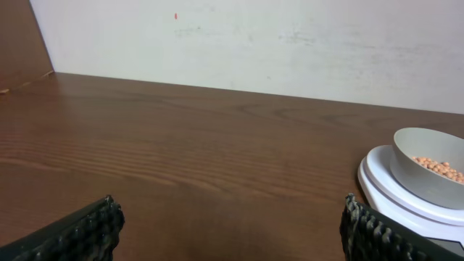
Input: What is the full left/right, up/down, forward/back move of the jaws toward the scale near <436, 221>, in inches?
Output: 9.1 to the right; 5.5 down; 4.9 forward
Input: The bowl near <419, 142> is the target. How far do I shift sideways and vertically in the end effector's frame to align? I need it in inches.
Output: 10.4 to the right; 3.5 down
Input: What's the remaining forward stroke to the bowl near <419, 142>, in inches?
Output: 8.6
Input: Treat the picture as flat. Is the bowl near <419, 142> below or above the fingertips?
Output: above
